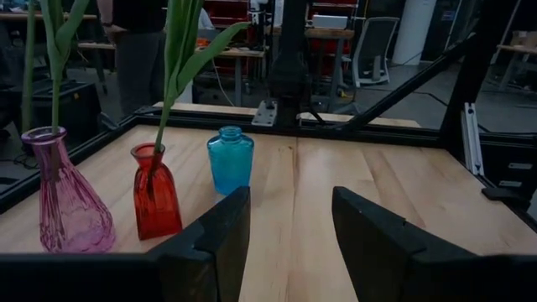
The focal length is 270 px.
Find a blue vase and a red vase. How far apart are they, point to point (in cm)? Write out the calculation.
Blue vase: at (230, 159), depth ≈ 39.1 cm
Red vase: at (155, 193), depth ≈ 31.7 cm
Difference across the image ≈ 8.5 cm
Depth difference = 39.1 - 31.7 = 7.4 cm
Total distance = √(difference across the image² + depth difference²) = √(8.5² + 7.4²) = 11.3 cm
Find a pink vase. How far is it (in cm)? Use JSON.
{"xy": [68, 197], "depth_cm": 27.9}
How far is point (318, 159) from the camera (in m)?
0.529
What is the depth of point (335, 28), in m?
2.470
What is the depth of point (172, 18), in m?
0.210
